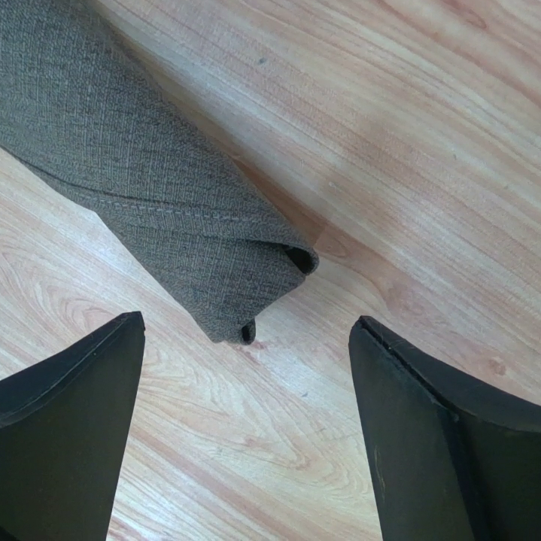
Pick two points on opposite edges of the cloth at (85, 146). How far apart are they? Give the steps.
Actual size ≈ 5.9 cm
Edges: (51, 186), (148, 76)
Size in pixels = √((148 − 51)² + (186 − 76)²) = 147 px
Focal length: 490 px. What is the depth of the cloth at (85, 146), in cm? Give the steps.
Depth = focal length × actual size ÷ size in pixels = 490 × 5.9 ÷ 147 = 19.7 cm
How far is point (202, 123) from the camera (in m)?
0.203
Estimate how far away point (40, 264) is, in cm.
23.3
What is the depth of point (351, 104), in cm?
19.2
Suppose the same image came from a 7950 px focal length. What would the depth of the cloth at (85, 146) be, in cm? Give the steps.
Depth = focal length × actual size ÷ size in pixels = 7950 × 5.9 ÷ 147 = 319.1 cm
